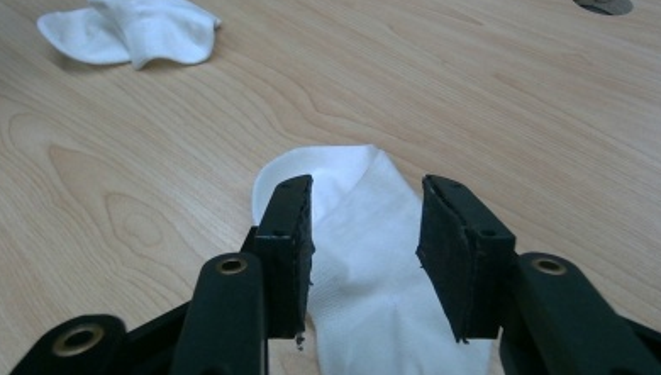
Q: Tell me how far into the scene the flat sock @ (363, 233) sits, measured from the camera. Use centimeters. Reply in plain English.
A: Measured from the camera, the flat sock @ (363, 233) is 15.8 cm away.
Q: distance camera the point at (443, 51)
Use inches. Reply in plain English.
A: Seen from the camera, the point at (443, 51) lies at a depth of 10.4 in.
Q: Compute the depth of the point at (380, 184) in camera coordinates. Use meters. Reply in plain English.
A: The camera is separated from the point at (380, 184) by 0.166 m.
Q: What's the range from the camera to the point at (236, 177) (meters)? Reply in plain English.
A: Looking through the camera, the point at (236, 177) is about 0.199 m away.
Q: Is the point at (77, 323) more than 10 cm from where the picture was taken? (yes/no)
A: no
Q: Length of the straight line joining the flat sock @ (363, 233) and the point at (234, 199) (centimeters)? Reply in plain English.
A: From the flat sock @ (363, 233) to the point at (234, 199) it is 7.3 cm.
